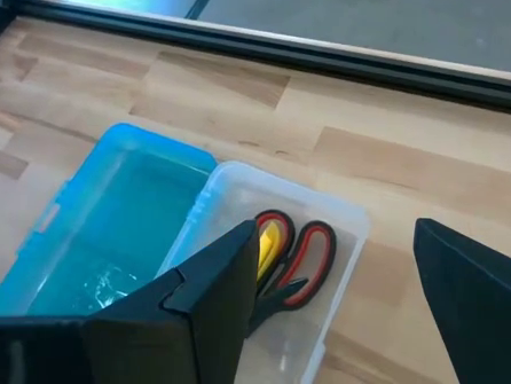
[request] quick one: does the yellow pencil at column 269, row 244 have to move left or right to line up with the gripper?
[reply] Right.
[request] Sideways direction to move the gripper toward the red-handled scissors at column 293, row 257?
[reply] Left.
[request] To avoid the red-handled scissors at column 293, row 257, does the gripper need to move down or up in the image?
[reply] Up.
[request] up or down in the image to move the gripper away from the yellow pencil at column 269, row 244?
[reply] Up.
